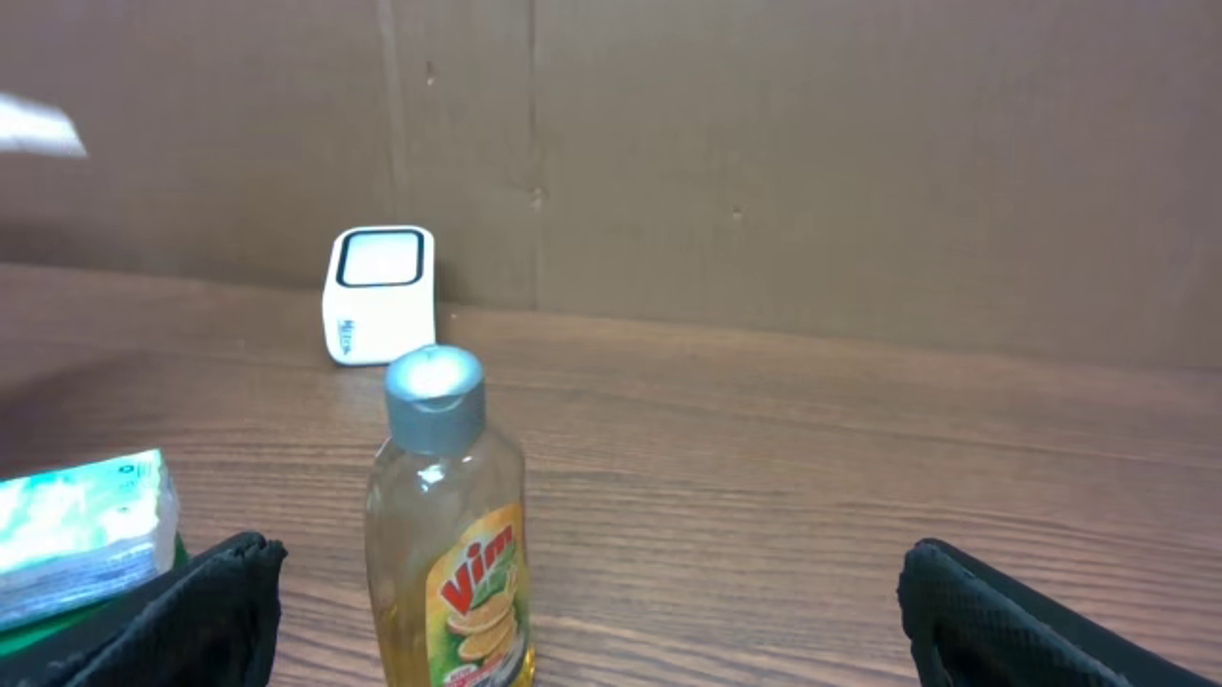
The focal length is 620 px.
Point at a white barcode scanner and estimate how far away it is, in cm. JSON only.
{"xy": [379, 325], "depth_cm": 51.4}
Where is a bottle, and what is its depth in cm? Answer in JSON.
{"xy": [443, 504], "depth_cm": 19.8}
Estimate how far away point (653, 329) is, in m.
0.618
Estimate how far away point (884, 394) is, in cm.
51.3
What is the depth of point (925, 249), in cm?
56.5
